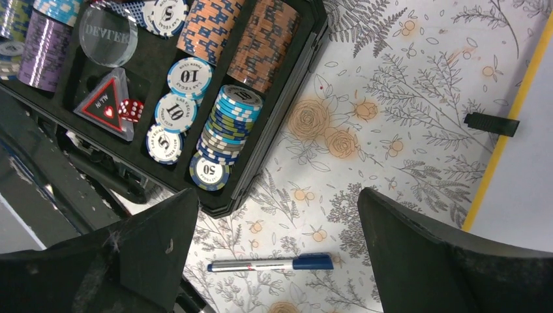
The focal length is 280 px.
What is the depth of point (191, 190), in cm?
13.9
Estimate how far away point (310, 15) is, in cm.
22.0
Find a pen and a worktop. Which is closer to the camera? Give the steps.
Pen: at (270, 264), depth ≈ 30.7 cm
Worktop: at (417, 163), depth ≈ 26.4 cm
Comparison: 26.4 < 30.7
Answer: worktop
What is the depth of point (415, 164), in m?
0.265
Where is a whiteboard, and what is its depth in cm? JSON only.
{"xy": [522, 163], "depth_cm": 24.2}
